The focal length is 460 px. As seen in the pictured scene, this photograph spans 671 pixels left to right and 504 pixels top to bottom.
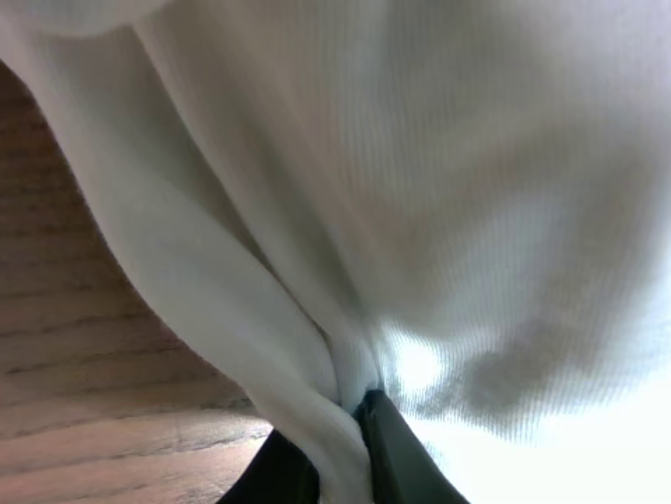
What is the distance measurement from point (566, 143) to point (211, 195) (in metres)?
0.065

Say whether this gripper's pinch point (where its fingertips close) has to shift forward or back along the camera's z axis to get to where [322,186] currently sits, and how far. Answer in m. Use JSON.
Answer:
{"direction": "back", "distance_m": 0.017}

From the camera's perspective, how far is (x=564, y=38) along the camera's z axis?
0.244 feet

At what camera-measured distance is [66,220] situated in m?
0.070

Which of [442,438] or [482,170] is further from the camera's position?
[442,438]

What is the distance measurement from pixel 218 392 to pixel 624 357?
0.300 ft

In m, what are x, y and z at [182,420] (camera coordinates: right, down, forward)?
(-0.031, 0.034, 0.091)

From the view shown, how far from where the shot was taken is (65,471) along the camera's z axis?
0.090 metres

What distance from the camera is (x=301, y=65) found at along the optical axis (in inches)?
2.68

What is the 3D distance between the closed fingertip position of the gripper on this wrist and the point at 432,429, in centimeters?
2.5

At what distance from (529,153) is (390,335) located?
4.3 cm

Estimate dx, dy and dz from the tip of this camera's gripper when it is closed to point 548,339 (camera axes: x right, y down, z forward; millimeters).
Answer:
(47, -14, 5)

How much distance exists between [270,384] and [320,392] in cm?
1.0

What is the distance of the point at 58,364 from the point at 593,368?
11.2cm

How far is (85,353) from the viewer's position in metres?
0.080

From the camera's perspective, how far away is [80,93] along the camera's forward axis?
0.064m

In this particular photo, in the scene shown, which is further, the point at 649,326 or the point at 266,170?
the point at 649,326

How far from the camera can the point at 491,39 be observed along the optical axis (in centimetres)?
7.3

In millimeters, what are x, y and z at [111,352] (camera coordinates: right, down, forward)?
(-40, 18, 81)

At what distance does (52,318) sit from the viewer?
76mm

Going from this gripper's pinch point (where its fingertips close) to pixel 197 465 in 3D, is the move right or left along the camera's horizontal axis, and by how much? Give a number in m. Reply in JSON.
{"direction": "left", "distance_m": 0.030}

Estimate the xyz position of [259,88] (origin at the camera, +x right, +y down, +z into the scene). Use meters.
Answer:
(-0.012, -0.025, 0.069)

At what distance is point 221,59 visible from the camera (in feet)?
0.218

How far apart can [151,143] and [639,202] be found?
0.092 m

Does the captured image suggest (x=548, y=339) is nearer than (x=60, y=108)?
No
